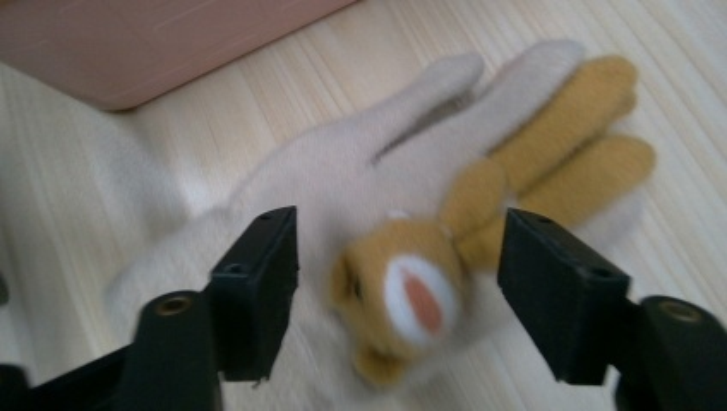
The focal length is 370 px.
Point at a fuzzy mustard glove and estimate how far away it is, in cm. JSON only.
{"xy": [561, 166], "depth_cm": 12.8}
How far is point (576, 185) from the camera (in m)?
0.124
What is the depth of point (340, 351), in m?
0.134
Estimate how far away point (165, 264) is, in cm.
15.9
